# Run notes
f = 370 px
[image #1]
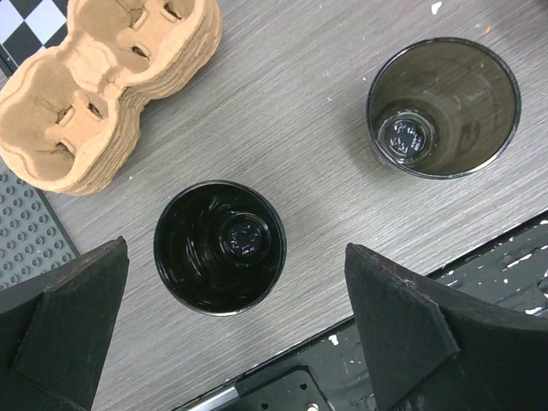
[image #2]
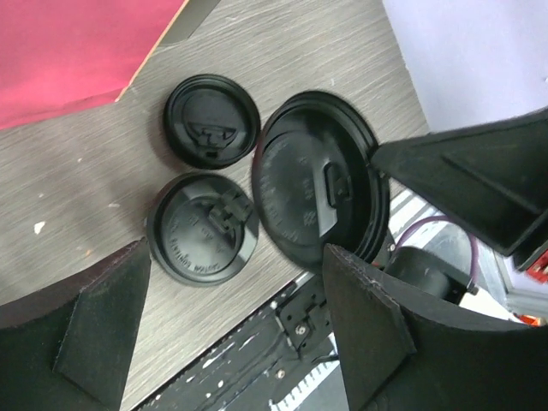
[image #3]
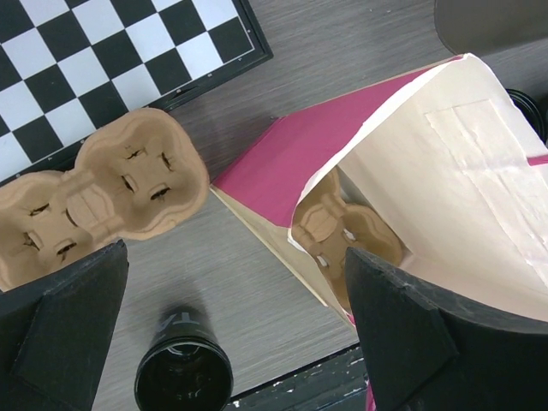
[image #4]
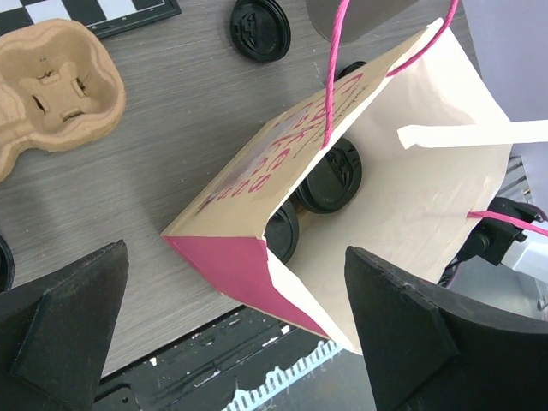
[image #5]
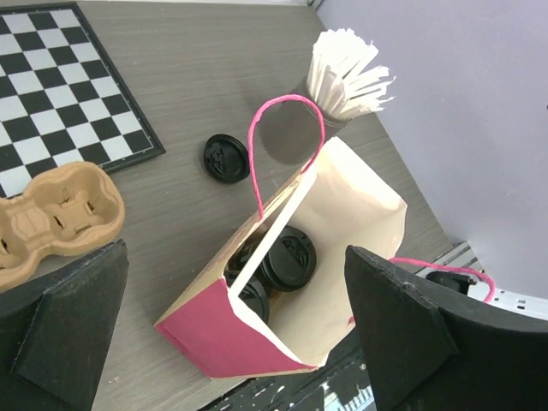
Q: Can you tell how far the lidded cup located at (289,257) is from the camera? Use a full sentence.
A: In this image, the depth of the lidded cup located at (289,257) is roughly 496 millimetres.
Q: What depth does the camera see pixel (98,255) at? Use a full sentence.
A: Along the camera's viewing axis, pixel (98,255) is 121 millimetres out.
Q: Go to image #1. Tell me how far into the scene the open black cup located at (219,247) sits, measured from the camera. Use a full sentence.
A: The camera's distance to the open black cup located at (219,247) comes out to 325 millimetres.
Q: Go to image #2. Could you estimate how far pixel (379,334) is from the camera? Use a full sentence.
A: Measured from the camera, pixel (379,334) is 94 millimetres away.
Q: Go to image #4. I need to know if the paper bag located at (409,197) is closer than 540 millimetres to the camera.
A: yes
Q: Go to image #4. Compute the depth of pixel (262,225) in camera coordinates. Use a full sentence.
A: The camera's distance to pixel (262,225) comes out to 188 millimetres.
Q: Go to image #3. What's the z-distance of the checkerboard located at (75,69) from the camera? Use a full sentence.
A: Looking through the camera, the checkerboard located at (75,69) is about 339 millimetres away.
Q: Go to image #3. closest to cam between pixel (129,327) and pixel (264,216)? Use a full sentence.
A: Out of pixel (129,327) and pixel (264,216), closest to the camera is pixel (264,216).
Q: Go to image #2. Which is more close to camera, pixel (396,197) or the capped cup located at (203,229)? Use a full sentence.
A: Looking at pixel (396,197) and the capped cup located at (203,229), the camera sits closer to the capped cup located at (203,229).
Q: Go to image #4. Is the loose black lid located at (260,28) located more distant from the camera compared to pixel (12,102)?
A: yes
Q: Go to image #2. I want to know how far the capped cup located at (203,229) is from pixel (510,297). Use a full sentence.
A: The distance of the capped cup located at (203,229) from pixel (510,297) is about 615 millimetres.
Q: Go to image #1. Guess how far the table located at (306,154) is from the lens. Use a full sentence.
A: The estimated depth of the table located at (306,154) from the camera is 339 millimetres.
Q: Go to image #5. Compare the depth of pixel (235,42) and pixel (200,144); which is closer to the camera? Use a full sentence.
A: Between pixel (235,42) and pixel (200,144), the one that comes first in depth is pixel (200,144).
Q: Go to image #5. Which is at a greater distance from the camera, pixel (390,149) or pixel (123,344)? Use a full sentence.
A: Between pixel (390,149) and pixel (123,344), the greater distance from the camera belongs to pixel (390,149).
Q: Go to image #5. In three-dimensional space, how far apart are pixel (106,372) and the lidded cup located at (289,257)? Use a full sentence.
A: Between pixel (106,372) and the lidded cup located at (289,257), the distance is 273 millimetres.
